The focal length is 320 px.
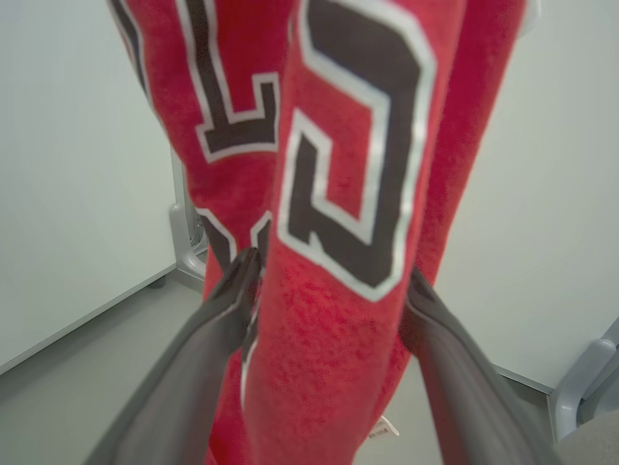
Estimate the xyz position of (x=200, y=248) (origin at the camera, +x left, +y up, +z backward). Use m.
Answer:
(0.312, -0.047, -0.910)

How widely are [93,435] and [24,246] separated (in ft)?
1.111

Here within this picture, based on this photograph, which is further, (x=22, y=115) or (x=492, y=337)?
(x=492, y=337)

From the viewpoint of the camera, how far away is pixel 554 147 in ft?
1.614

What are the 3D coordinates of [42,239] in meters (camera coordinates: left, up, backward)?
(0.453, -0.013, -0.527)

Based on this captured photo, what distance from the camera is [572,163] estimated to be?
0.489m

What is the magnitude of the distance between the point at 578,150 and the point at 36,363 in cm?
107.6

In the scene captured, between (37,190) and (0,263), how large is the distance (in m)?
0.127

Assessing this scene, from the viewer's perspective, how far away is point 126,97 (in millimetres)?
574

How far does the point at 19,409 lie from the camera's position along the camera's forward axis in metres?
0.556

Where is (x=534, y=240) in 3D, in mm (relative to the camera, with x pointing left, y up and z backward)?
(-402, -14, -556)

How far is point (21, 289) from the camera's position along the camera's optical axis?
1.715ft

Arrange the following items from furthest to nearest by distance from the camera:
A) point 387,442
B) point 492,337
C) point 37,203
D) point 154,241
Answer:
point 154,241 → point 492,337 → point 387,442 → point 37,203

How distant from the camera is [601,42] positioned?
418 millimetres

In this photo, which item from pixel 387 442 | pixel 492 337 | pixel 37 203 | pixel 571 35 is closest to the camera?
pixel 571 35

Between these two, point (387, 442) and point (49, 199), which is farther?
point (387, 442)

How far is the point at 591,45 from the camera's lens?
42.4 centimetres

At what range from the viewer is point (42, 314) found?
56.8 centimetres

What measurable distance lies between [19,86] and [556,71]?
2.561 feet

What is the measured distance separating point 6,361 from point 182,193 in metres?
0.448

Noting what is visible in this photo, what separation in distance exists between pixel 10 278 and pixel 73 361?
249 millimetres

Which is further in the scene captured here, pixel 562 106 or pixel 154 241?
pixel 154 241

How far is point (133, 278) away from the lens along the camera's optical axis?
730mm
